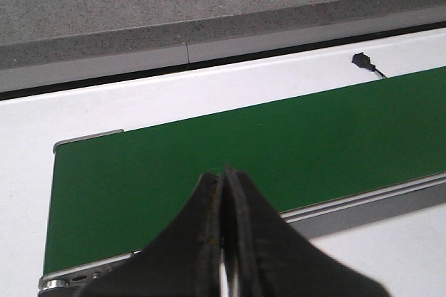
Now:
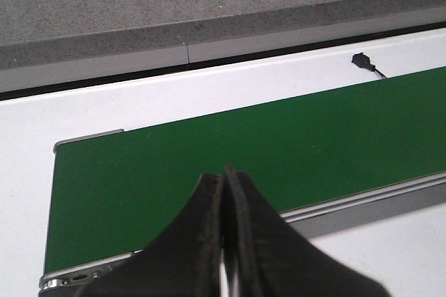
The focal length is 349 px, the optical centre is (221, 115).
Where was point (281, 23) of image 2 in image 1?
[281, 22]
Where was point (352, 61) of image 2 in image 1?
[353, 61]
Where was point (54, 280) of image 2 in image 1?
[53, 281]
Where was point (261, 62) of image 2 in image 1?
[261, 62]
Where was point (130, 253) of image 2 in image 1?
[129, 254]
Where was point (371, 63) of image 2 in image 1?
[371, 62]
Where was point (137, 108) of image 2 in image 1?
[137, 108]
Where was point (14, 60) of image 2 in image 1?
[14, 60]
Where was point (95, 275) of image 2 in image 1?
[94, 276]
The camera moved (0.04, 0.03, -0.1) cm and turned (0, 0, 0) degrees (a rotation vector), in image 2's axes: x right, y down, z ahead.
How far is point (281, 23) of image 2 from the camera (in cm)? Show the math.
Same point in image 1: (281, 22)
Lens distortion: small
Corrected for the turn = (281, 22) rotated by (0, 0, 0) degrees = (281, 22)
Parallax in y = 22 − 23 = -1 px, too small to triangulate
Estimated depth ≈ 57.4 cm
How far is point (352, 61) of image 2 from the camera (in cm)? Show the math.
Same point in image 1: (353, 61)
Lens distortion: small
Corrected for the turn = (353, 61) rotated by (0, 0, 0) degrees = (353, 61)
Parallax in x = 353 − 352 = 1 px, too small to triangulate
Estimated depth ≈ 60.3 cm
